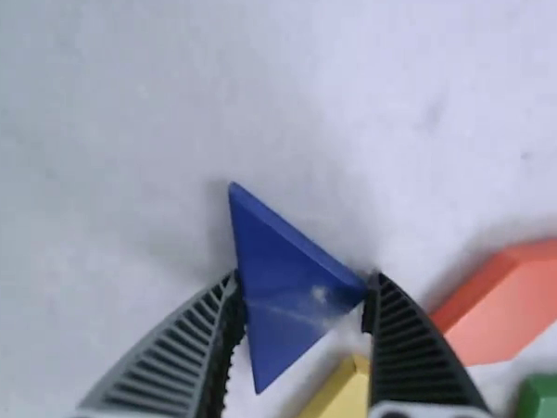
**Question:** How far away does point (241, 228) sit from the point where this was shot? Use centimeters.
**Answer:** 10.5

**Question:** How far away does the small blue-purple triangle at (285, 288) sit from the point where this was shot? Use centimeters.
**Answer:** 11.1

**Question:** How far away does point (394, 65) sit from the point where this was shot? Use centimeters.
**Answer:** 9.8

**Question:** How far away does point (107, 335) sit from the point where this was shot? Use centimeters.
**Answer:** 12.8

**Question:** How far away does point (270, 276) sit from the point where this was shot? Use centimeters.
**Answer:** 10.9

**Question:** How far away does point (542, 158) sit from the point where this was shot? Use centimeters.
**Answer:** 10.7

